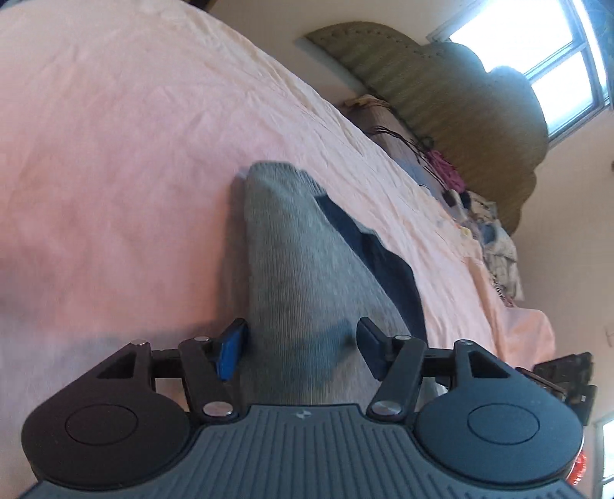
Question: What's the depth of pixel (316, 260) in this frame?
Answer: About 0.167 m from the camera.

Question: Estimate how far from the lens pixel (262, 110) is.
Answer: Somewhere near 0.300 m.

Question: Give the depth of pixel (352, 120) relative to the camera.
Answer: Roughly 1.039 m.

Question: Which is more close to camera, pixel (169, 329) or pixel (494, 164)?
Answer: Should be pixel (169, 329).

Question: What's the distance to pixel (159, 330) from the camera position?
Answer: It's about 0.125 m away.

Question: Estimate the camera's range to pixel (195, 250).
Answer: Roughly 0.162 m from the viewpoint.

